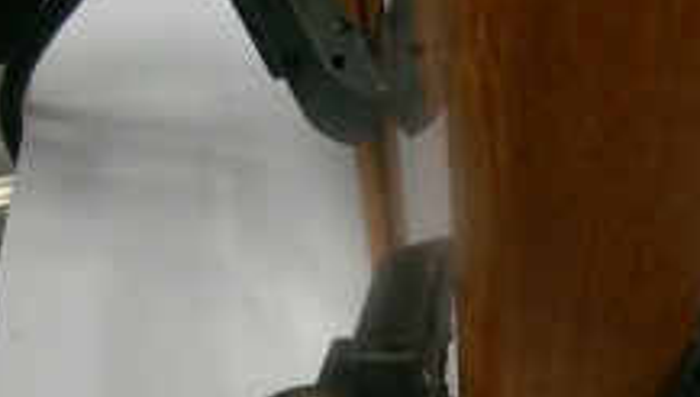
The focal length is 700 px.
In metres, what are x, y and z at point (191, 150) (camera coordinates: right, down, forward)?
(-0.071, -0.021, 0.342)

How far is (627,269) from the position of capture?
61 millimetres

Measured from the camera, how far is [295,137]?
34.1 cm

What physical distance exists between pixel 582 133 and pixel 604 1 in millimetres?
10

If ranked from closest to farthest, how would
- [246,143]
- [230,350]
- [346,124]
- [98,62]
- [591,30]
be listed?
[591,30], [346,124], [230,350], [246,143], [98,62]

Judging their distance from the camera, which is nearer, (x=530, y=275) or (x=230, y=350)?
(x=530, y=275)

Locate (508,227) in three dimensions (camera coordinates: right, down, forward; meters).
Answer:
(0.014, 0.002, 0.059)

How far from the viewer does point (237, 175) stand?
323 mm

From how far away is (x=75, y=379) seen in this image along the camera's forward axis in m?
0.248

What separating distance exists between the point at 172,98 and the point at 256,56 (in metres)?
0.052

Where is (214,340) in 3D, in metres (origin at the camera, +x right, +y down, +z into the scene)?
(-0.047, 0.050, 0.253)

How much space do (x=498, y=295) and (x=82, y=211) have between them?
11.06 inches

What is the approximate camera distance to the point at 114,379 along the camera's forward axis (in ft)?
0.806

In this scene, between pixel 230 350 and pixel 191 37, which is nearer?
pixel 230 350

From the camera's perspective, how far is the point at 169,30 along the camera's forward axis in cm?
43.1

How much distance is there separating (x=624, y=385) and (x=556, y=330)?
0.012 m

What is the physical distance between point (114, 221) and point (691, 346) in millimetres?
274

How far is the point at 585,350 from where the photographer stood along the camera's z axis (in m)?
0.066

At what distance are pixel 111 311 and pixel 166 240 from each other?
0.038 metres

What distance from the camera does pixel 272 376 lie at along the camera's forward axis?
0.780 feet

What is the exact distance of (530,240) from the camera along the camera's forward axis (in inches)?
2.33

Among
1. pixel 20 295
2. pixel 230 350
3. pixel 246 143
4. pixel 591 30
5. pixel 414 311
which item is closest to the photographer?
pixel 591 30

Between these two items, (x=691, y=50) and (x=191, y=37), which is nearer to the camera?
(x=691, y=50)
